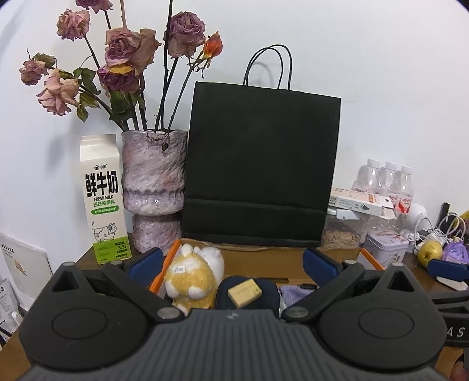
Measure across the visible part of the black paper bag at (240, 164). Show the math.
Real span ≈ 24.9 cm
Edge pixels: (186, 159), (333, 175)
Apparent span = √((333 − 186)² + (175 − 159)²) = 148 px
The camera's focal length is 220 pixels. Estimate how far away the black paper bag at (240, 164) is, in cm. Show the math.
Depth = focal length × real span ÷ apparent span = 220 × 24.9 ÷ 148 = 37.0 cm
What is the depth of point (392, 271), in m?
0.07
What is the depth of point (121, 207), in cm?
34.8
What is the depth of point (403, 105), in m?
0.41
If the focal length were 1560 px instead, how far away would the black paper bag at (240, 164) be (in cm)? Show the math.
Depth = focal length × real span ÷ apparent span = 1560 × 24.9 ÷ 148 = 262.5 cm
